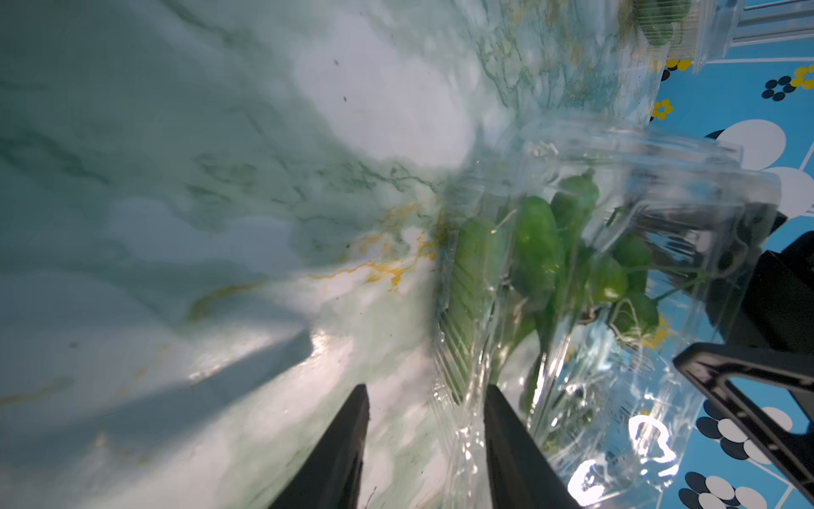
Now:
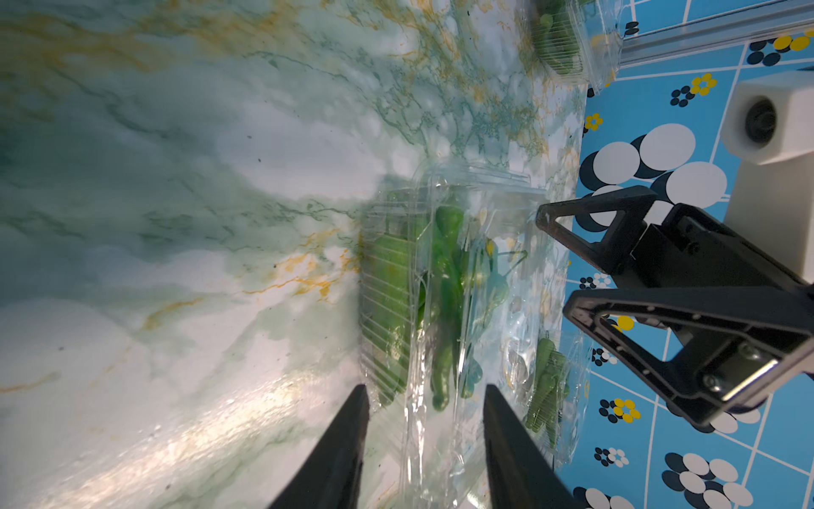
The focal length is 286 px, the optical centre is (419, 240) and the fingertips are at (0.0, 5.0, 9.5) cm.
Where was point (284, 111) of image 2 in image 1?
[380, 33]
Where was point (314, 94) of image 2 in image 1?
[417, 16]
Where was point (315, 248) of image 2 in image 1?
[393, 226]
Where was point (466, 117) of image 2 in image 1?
[560, 82]
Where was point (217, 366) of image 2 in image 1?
[272, 369]
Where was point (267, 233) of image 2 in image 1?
[344, 202]
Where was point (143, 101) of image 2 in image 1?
out of view
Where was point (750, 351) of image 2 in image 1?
out of view
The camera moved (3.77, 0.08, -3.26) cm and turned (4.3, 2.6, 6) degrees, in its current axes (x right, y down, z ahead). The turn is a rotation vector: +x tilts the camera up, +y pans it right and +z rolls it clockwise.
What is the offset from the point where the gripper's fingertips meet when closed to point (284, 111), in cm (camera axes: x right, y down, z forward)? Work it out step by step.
Same point in image 1: (380, 33)
Lens distortion: small
With the camera's turn undone = (380, 33) rotated by (-4.3, -2.6, -6) degrees = (349, 68)
Disparity in x = 349 - 284 = 65 px
Pixels from centre = 349 - 419 = -70 px
Depth = (focal length * move right - pixels from centre * move ahead) / disparity = (286 * 3.77 - (-70) * (-3.26)) / 65 = (1078.22 - 228.2) / 65 = 850.02 / 65 = 13.1 cm
Right of the camera ~ -6.2 cm
Down from the camera ~ -5.6 cm
From the fingertips = (right, down, depth) - fingertips = (-6.2, -5.6, 13.1) - (0.0, 5.0, 9.5) = (-6.2, -10.6, 3.6) cm
Would closing now pinch that exact spot? no
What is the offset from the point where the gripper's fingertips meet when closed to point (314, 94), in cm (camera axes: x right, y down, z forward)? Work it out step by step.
Same point in image 1: (417, 16)
Lens distortion: small
With the camera's turn undone = (417, 16) rotated by (-4.3, -2.6, -6) degrees = (383, 50)
Disparity in x = 383 - 314 = 69 px
Pixels from centre = 383 - 419 = -36 px
Depth = (focal length * move right - pixels from centre * move ahead) / disparity = (286 * 3.77 - (-36) * (-3.26)) / 69 = (1078.22 - 117.36) / 69 = 960.86 / 69 = 13.9 cm
Right of the camera ~ -5.2 cm
Down from the camera ~ -6.7 cm
From the fingertips = (right, down, depth) - fingertips = (-5.2, -6.7, 13.9) - (0.0, 5.0, 9.5) = (-5.2, -11.7, 4.4) cm
Would closing now pinch that exact spot? no
